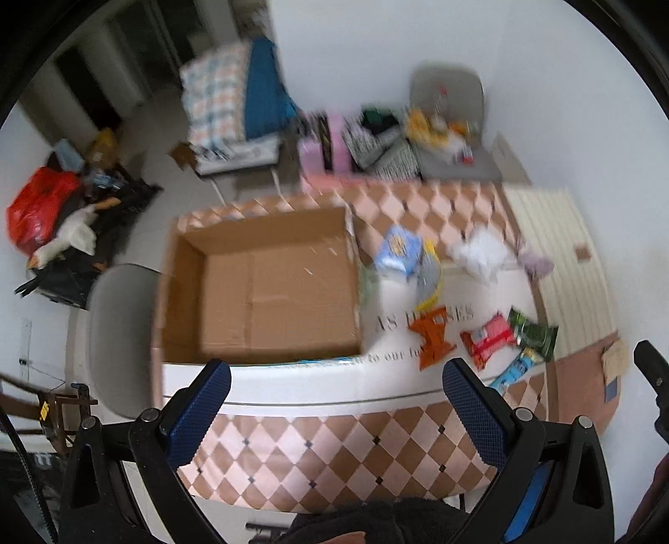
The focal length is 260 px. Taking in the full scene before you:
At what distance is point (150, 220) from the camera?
1.447 meters

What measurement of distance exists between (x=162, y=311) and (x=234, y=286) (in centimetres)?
15.6

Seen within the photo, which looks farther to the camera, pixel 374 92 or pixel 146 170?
pixel 146 170

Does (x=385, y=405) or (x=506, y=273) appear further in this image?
(x=506, y=273)

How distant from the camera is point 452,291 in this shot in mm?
456

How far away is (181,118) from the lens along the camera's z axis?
191.6 centimetres

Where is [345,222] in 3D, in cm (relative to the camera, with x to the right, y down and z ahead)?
(1.7, -10.8, 44.4)

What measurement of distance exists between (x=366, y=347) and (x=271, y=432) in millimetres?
228

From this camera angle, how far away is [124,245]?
1.397m

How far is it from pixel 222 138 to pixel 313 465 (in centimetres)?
117.9

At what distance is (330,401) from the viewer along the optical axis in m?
0.404

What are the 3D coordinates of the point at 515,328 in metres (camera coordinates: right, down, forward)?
(0.354, 0.087, 0.410)

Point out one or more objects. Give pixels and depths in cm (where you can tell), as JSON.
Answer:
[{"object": "cream slatted mat", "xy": [556, 260]}, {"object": "red sack", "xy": [37, 209]}, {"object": "checkered cloth", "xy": [334, 452], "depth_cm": 37.1}, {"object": "white bag", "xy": [481, 251], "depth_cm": 42.9}, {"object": "red packet", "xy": [487, 339], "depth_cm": 39.2}, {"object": "blue-white pack", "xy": [397, 251], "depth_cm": 46.0}]

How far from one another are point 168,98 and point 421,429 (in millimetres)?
4082

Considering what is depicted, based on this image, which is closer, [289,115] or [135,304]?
[135,304]

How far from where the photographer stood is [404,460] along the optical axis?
0.358 metres

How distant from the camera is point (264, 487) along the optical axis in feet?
1.141

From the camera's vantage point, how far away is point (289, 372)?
0.424 metres
